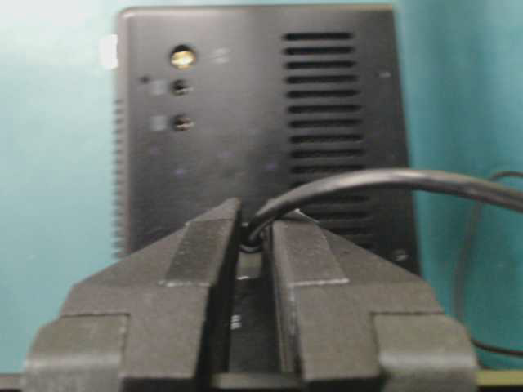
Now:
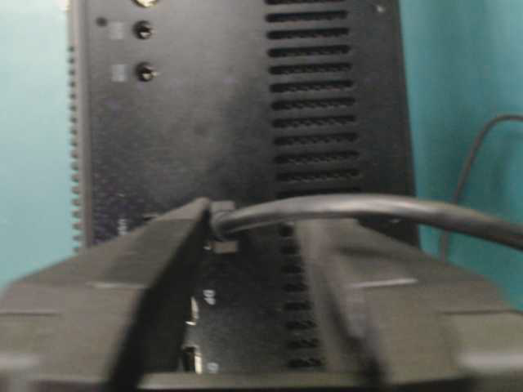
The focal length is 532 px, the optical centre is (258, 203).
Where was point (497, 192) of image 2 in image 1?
[498, 245]
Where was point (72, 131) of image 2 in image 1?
[115, 173]
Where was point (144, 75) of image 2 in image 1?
[179, 126]
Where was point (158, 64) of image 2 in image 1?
[192, 117]
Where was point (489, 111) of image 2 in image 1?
[488, 169]
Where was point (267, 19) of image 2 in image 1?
[287, 81]
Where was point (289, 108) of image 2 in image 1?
[305, 157]
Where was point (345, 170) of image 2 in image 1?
[354, 212]
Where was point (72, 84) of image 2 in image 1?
[118, 131]
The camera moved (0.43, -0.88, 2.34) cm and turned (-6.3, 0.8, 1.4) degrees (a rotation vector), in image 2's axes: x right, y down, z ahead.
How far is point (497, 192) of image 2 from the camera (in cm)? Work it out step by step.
Match in image 1: (498, 245)
Lens distortion: small
Without the rotation = (498, 245) rotated by (6.3, -0.8, -1.4) degrees = (489, 181)
Disparity in y = 181 − 192 = -11 px
Pixels from centre = 181 − 203 = -22 px
Depth = (focal length × move down − pixels from centre × move ahead) / disparity = (532 × (-0.88) − (-22) × 2.34) / (-11) = (-468.16 − (-51.48)) / (-11) = -416.68 / (-11) = 37.9 cm
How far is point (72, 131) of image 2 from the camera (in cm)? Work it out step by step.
Match in image 1: (115, 173)
Lens distortion: small
Without the rotation = (115, 173) rotated by (6.3, -0.8, -1.4) degrees = (104, 117)
Disparity in x = 104 − 72 = 32 px
Pixels from centre = 104 − 258 = -154 px
Depth = (focal length × move right − pixels from centre × move ahead) / disparity = (532 × 0.43 − (-154) × 2.34) / 32 = (228.76 − (-360.36)) / 32 = 589.12 / 32 = 18.4 cm
